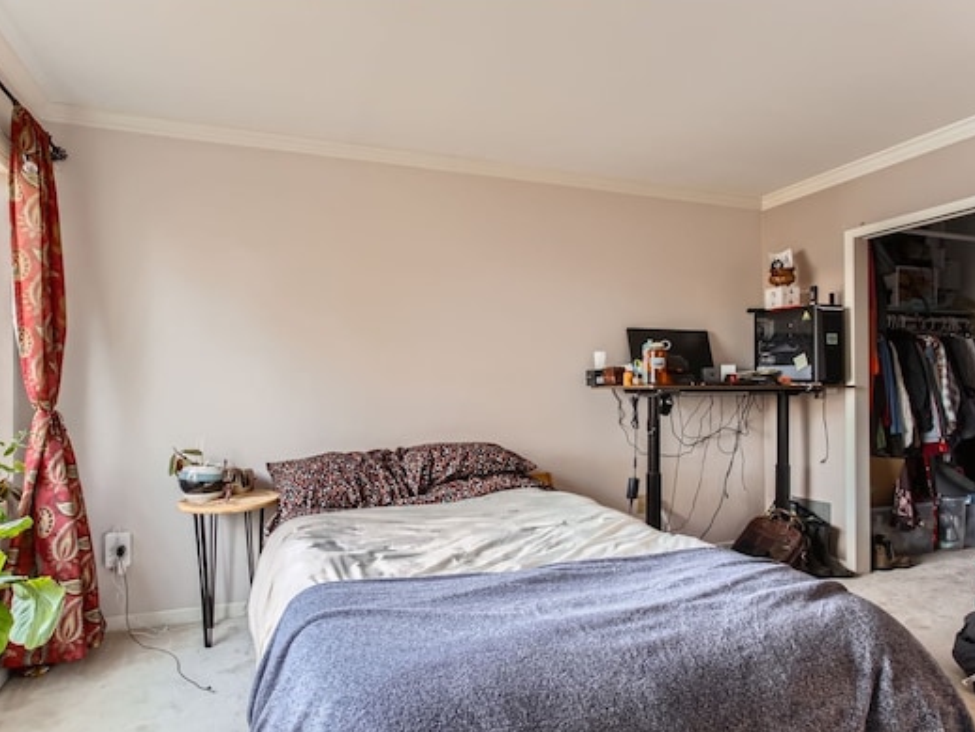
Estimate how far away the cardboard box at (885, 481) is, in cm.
394.7
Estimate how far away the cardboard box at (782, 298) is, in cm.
368.6
